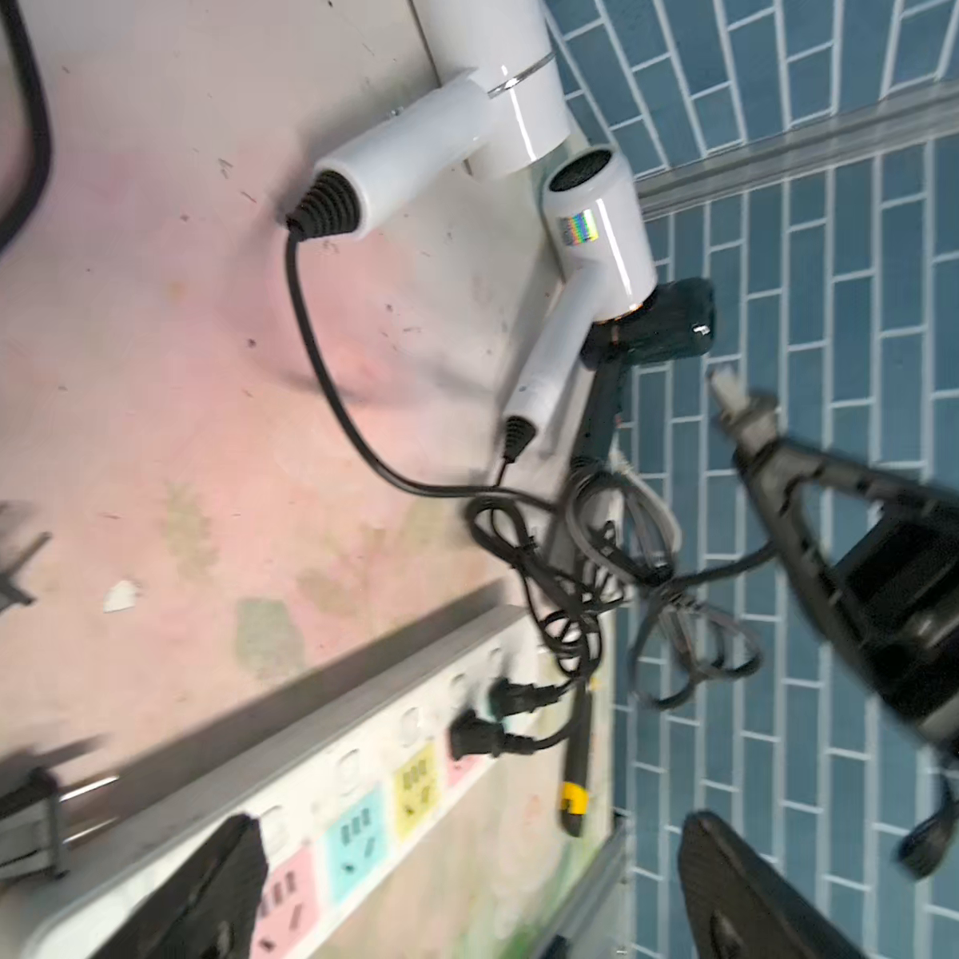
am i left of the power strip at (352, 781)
no
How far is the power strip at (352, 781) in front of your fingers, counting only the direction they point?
about 0.097 m
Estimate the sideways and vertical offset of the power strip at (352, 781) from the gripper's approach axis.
left: 0.053 m and down: 0.114 m
